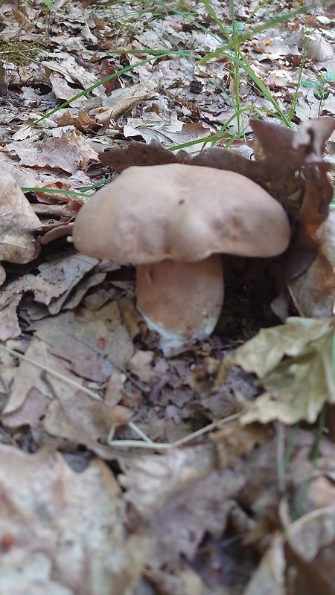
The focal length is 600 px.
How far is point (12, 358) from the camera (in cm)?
29.2
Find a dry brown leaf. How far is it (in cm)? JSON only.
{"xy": [88, 341], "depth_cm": 30.5}
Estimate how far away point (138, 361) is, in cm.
29.3
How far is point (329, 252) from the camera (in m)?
0.29
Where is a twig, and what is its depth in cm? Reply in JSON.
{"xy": [165, 445], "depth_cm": 25.1}
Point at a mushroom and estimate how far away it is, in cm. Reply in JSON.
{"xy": [180, 239], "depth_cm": 25.3}
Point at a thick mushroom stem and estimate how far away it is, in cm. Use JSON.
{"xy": [180, 300], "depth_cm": 29.6}
